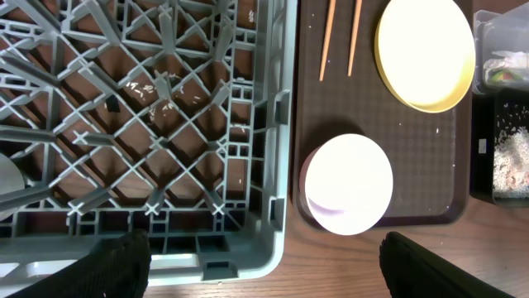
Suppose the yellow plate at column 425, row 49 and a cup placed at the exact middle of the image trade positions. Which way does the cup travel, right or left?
right
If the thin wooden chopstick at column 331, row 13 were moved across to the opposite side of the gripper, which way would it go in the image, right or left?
left
